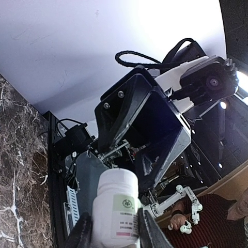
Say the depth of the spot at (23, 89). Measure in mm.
621

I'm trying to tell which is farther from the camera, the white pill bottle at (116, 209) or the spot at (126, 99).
spot at (126, 99)

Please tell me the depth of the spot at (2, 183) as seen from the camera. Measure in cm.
29.4

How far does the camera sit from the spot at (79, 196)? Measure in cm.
55.8

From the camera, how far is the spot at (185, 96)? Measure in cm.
18.0

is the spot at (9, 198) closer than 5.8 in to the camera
no

